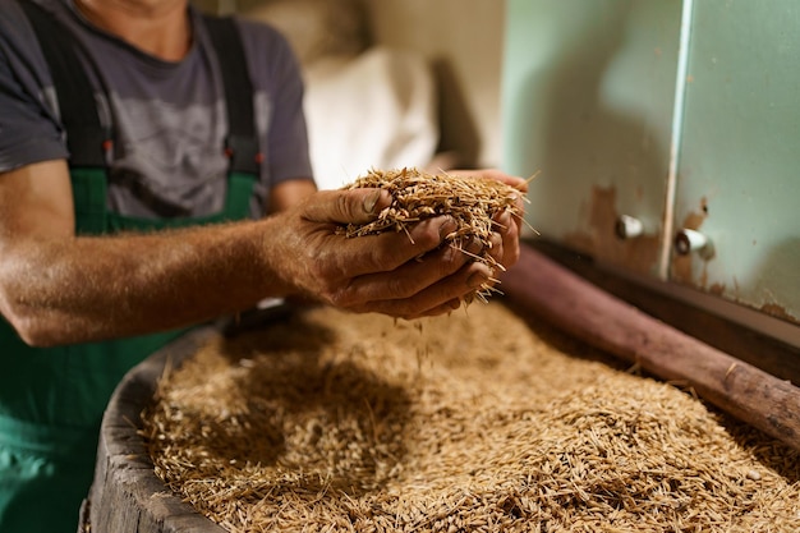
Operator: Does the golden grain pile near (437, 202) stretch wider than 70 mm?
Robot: Yes
